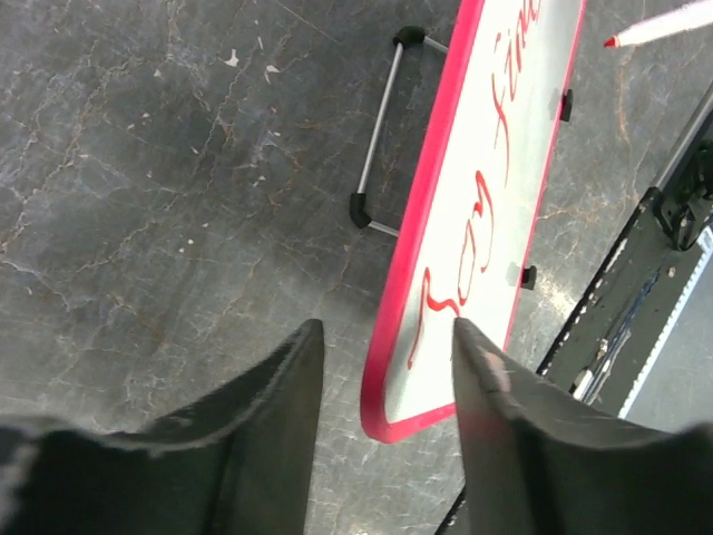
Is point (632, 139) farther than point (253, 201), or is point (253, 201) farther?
point (632, 139)

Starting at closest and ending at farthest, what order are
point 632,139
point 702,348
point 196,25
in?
point 196,25, point 632,139, point 702,348

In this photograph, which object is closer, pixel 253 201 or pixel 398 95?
pixel 253 201

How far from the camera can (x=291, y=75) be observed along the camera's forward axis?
1.067 ft

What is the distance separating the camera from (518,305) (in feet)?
1.349

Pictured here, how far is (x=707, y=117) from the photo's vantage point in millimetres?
529

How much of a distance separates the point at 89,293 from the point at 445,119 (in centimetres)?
23.3

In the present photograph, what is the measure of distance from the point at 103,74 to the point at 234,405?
0.872 ft

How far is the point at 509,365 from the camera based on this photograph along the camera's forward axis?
10.2 centimetres

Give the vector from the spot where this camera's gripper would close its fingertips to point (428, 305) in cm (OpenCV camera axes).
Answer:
(1.4, -0.7, 0.6)

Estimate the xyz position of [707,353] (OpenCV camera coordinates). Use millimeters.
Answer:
(421, 104, 542)

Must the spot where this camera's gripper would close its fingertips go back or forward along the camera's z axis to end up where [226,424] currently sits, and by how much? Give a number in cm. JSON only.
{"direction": "back", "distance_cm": 7.5}

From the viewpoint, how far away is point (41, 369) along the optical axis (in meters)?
0.271

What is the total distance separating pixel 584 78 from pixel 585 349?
10.27 inches

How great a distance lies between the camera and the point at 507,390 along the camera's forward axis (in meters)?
0.087

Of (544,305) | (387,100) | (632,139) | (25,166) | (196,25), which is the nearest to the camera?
(25,166)

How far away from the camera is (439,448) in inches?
15.01

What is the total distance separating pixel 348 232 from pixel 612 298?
29.5 centimetres

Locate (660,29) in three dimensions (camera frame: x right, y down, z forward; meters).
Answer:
(0.123, -0.097, 0.186)

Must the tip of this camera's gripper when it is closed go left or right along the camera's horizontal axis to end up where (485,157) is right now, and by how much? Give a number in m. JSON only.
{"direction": "right", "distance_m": 0.043}

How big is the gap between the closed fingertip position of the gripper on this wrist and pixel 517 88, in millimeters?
154

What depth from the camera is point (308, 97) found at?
331 millimetres

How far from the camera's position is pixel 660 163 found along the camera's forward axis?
0.497 meters

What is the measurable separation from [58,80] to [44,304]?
0.122m

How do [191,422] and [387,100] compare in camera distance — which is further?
[387,100]

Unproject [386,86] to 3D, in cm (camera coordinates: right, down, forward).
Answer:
(2.2, -13.4, 35.5)

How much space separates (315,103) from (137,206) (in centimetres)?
13.3
